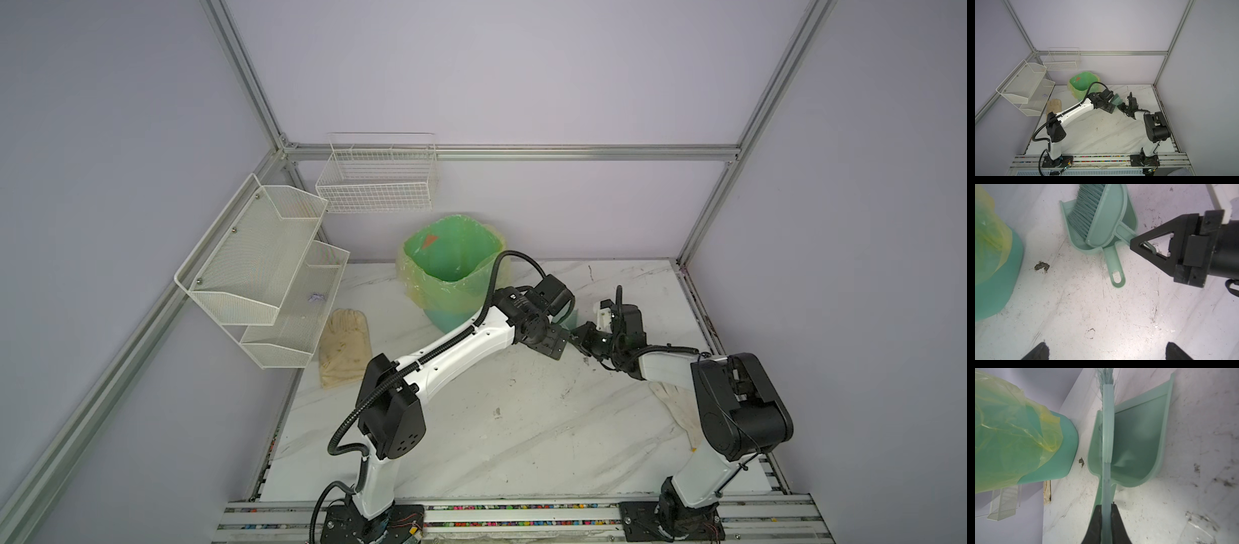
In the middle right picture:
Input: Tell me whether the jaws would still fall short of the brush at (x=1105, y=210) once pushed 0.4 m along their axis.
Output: nope
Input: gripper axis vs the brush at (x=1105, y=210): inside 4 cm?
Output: nope
